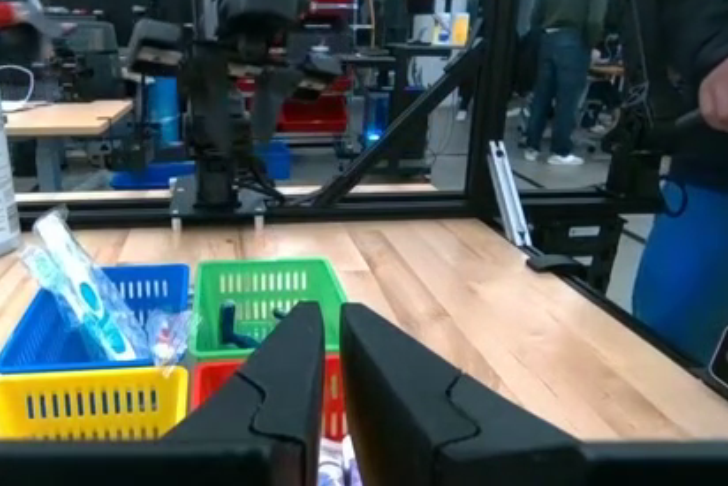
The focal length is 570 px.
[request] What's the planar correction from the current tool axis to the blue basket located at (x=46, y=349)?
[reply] 6.7 inches left; 5.9 inches down
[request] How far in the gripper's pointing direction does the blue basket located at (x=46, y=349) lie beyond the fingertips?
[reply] 9.5 inches
